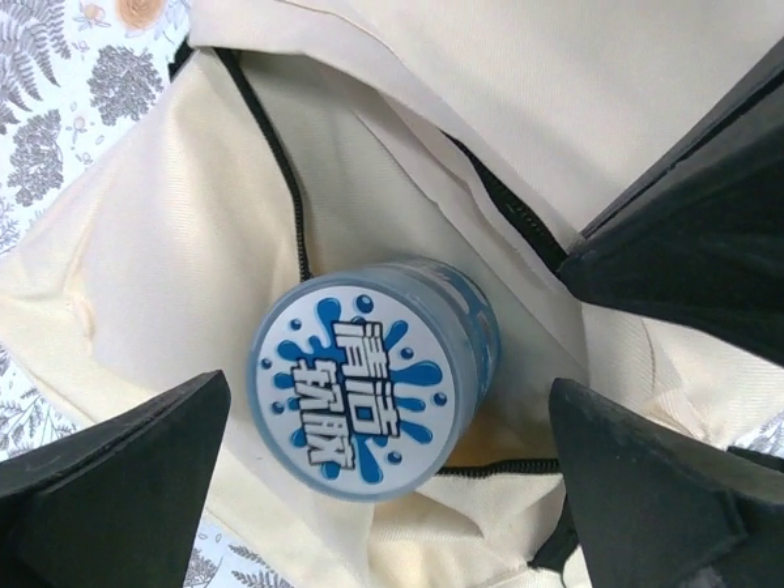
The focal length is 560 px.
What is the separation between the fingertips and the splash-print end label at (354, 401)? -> 1.0cm
